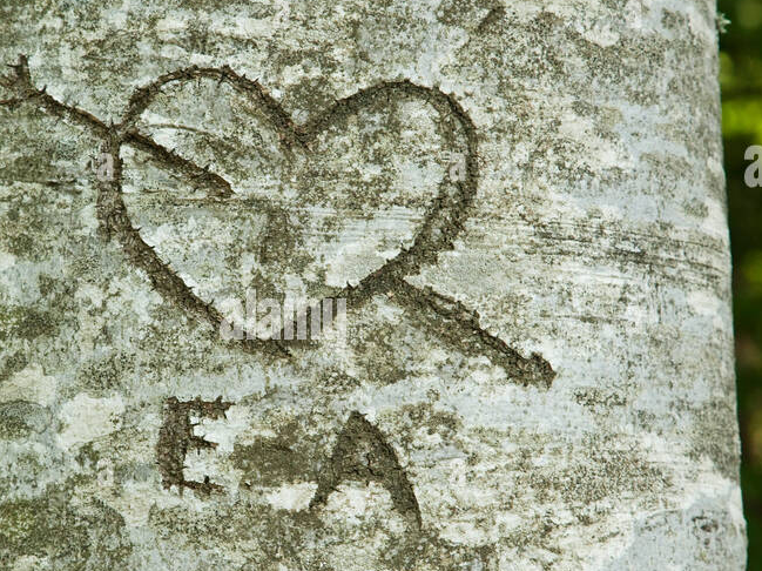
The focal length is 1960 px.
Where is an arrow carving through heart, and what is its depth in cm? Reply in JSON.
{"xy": [289, 196], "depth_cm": 60.6}
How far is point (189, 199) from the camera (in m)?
0.61
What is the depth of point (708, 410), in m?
0.65
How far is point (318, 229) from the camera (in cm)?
60.5
